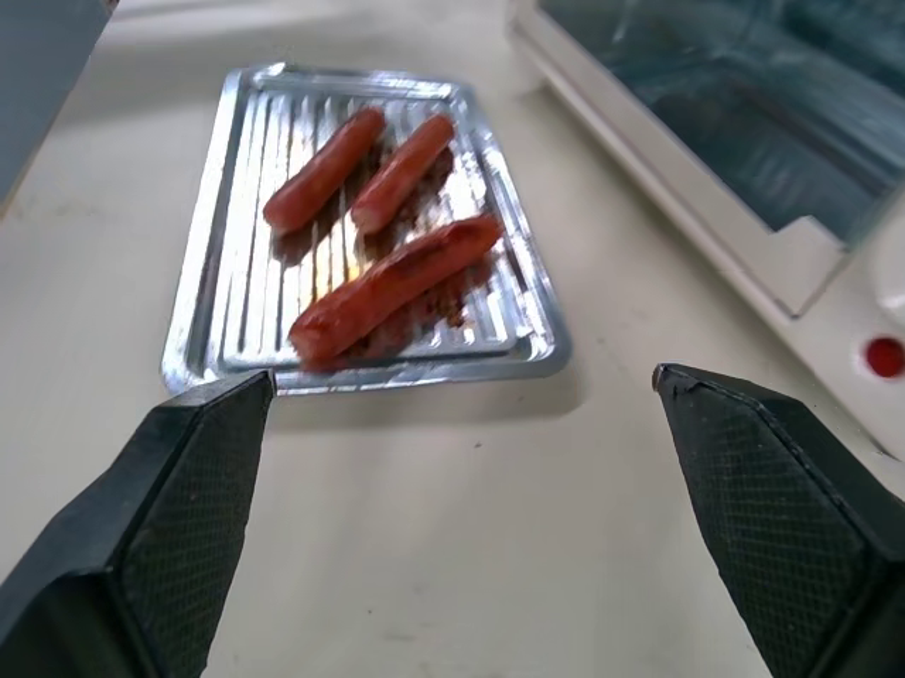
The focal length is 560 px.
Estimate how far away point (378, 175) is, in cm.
25.8
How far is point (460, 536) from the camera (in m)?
0.172
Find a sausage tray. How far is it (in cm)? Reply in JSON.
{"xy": [243, 293], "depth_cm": 21.5}
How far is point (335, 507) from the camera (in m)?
0.176
